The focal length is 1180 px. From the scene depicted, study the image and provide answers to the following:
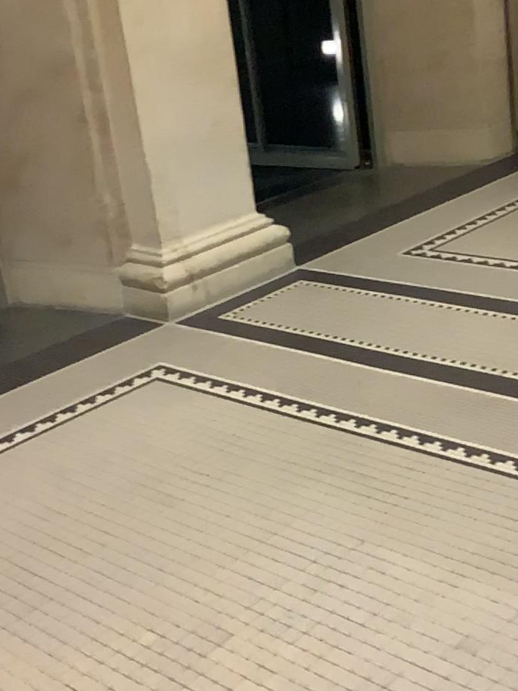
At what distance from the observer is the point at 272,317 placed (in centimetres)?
441

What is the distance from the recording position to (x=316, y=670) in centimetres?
238

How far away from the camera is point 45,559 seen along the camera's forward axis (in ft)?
9.71

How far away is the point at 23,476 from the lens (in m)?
3.44

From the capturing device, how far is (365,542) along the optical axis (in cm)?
281

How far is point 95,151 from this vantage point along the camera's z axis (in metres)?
4.59

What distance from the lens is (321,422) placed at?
11.5 ft

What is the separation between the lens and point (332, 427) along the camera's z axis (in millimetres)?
3450

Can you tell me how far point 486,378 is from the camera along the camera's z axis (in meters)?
3.62

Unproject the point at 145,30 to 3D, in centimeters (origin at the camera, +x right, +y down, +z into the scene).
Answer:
(-43, -118, 440)

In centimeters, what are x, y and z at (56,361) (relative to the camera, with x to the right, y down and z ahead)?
(-73, 6, 430)
